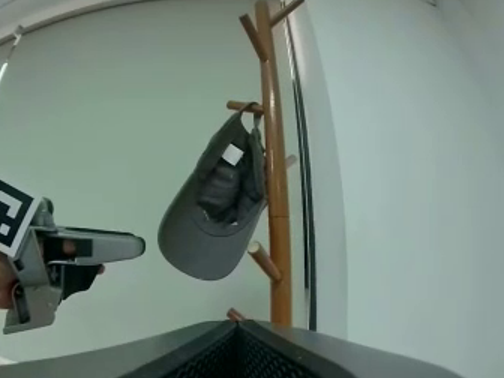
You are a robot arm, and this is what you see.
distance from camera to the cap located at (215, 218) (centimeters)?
35.4 centimeters.
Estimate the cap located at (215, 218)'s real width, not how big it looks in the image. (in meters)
0.126 meters.
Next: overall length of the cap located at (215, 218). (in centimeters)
24.0 centimeters.
